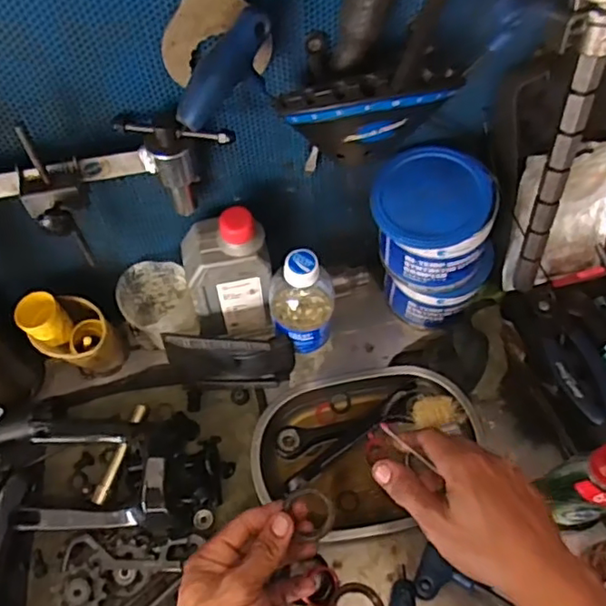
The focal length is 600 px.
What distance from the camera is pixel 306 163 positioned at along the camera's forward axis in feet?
1.751

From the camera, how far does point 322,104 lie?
0.433 meters

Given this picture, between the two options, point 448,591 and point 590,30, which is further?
point 448,591

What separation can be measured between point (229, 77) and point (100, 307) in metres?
0.292

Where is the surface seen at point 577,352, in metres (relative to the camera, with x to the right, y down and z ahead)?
(0.270, 0.049, 0.588)

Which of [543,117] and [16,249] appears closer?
[543,117]

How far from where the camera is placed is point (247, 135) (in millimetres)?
497

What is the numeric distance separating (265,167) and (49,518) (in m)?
0.363

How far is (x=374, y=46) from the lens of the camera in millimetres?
421

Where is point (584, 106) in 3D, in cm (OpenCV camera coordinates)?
(21.0, -14.6, 44.5)

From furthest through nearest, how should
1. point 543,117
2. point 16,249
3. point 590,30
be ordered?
point 16,249, point 543,117, point 590,30

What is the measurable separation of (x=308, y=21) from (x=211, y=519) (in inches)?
17.26

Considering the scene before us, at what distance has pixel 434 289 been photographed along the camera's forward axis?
0.577 metres

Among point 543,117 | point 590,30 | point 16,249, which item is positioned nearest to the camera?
point 590,30

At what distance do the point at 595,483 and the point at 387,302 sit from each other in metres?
0.292

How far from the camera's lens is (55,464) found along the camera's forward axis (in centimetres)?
59.6

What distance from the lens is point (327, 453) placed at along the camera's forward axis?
23.08 inches

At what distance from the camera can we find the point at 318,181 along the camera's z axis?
0.563m

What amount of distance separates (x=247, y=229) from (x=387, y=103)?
16.2cm

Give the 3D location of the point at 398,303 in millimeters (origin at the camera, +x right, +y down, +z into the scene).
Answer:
(103, 0, 643)

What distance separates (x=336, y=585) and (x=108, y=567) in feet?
0.672

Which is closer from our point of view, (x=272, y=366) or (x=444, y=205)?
(x=444, y=205)

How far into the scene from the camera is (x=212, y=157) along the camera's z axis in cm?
50.8
